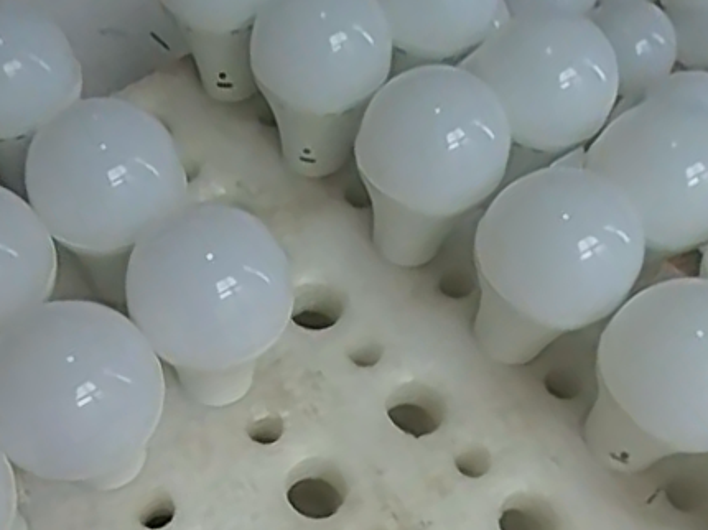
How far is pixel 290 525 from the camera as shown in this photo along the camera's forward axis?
0.382 m

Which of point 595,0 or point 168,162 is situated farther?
point 595,0

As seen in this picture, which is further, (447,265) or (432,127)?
(447,265)

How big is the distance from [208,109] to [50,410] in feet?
0.777

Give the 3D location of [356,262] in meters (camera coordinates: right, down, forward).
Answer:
(0.001, -0.001, 0.464)

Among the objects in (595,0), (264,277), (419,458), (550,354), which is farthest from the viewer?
(595,0)

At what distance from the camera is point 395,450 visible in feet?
1.343

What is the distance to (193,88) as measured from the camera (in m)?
0.519

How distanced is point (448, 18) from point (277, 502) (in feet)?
0.803

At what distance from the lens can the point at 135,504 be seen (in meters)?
0.382

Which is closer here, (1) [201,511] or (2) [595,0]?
(1) [201,511]

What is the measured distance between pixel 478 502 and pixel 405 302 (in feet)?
0.348

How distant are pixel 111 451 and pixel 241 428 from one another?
0.087m

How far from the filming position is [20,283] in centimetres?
34.7

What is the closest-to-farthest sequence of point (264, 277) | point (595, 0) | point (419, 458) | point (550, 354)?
point (264, 277) < point (419, 458) < point (550, 354) < point (595, 0)

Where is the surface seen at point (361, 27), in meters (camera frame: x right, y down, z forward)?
(0.002, -0.110, 0.449)

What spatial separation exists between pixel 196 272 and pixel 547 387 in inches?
7.22

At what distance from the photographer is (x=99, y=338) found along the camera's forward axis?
0.331 meters

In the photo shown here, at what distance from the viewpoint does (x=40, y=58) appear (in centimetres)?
41.3

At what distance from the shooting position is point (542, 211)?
0.388 meters

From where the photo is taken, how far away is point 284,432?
16.02 inches

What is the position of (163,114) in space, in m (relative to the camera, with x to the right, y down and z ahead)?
(-0.104, -0.081, 0.504)

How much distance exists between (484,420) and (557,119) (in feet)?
0.464
